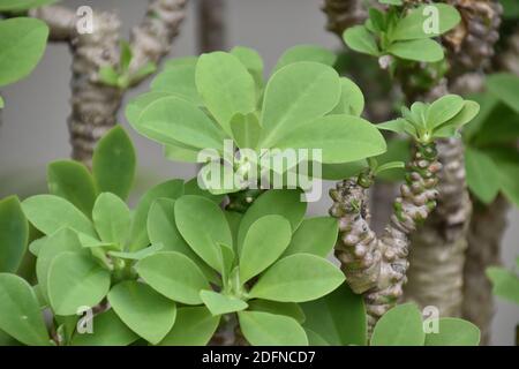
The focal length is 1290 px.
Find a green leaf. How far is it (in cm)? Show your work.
Location: (337, 138)
Edge pixels: (279, 137), (384, 141)
Span in pixels = √((384 − 279)² + (141 − 137)²) = 105 px
Real span ≈ 7.3 cm
Distance = focal length × real span ÷ span in pixels = 1290 × 7.3 ÷ 105 = 89.7 cm
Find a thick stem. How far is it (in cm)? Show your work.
Location: (392, 246)
Edge pixels: (369, 326), (420, 144)
Span in pixels = √((420 − 369)² + (326 − 144)²) = 189 px
Real span ≈ 13.8 cm
Distance = focal length × real span ÷ span in pixels = 1290 × 13.8 ÷ 189 = 94.2 cm
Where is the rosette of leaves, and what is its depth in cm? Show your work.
Location: (255, 110)
Edge pixels: (128, 105), (373, 126)
Span in pixels = √((373 − 128)² + (126 − 105)²) = 246 px
Real span ≈ 17.6 cm
Distance = focal length × real span ÷ span in pixels = 1290 × 17.6 ÷ 246 = 92.3 cm
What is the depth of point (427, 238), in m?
1.172
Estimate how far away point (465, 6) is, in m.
1.115
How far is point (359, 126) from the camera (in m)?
0.897
